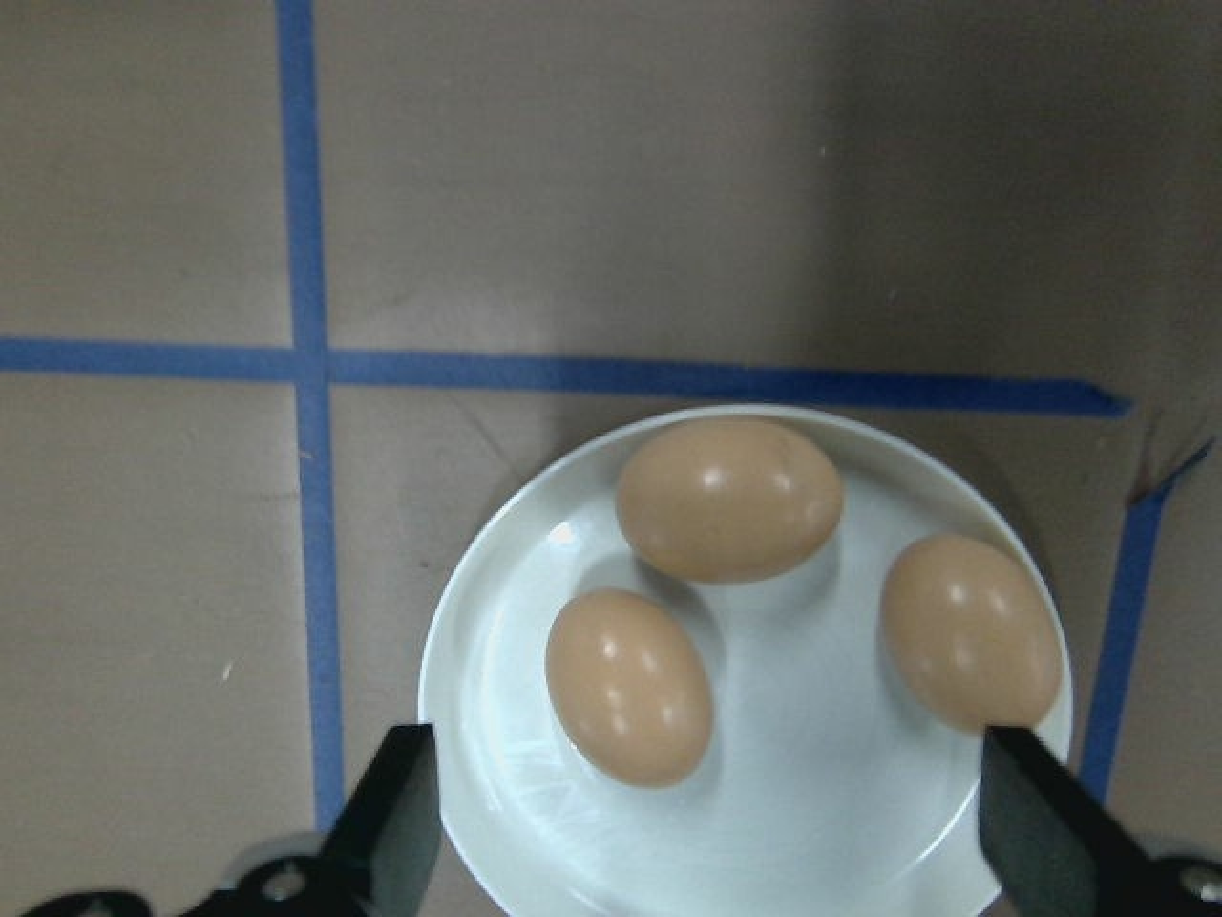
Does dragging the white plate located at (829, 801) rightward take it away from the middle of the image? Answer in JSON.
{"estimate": "yes"}
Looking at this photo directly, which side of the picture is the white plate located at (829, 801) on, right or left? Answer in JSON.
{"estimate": "right"}
